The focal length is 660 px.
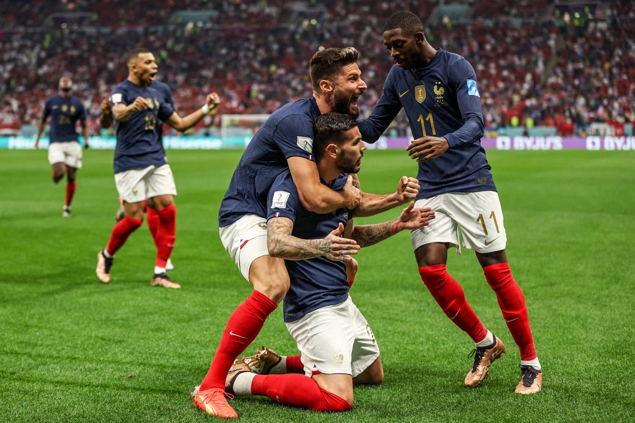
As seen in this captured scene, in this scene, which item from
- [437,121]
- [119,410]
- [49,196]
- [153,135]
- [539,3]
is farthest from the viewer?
[539,3]

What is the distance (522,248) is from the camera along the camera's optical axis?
878 cm

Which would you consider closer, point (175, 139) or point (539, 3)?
point (175, 139)

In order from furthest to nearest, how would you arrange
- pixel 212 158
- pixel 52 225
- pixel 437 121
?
pixel 212 158 → pixel 52 225 → pixel 437 121

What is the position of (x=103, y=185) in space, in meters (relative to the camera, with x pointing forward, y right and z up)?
(17.86, -5.84, 0.72)

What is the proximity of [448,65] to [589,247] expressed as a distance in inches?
212

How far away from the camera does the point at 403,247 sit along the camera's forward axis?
9227mm

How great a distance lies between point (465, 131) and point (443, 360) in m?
1.64

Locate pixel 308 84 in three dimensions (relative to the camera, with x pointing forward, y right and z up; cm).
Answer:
(4081, -54, 792)

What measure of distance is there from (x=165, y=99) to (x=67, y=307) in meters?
2.70

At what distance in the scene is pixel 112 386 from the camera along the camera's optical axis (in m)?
4.06

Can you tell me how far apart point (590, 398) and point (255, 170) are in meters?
2.34

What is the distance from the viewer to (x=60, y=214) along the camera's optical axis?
491 inches

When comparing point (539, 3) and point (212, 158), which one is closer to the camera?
point (212, 158)

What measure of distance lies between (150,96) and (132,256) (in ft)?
7.88

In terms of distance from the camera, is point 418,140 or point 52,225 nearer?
point 418,140

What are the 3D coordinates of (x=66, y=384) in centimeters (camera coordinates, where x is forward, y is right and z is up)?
(408, -156, -108)

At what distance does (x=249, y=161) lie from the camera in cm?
398

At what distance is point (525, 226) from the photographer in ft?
34.8

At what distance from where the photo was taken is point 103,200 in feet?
48.3

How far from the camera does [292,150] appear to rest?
3.66 meters

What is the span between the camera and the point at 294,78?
136 feet

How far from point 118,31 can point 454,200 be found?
49.3m
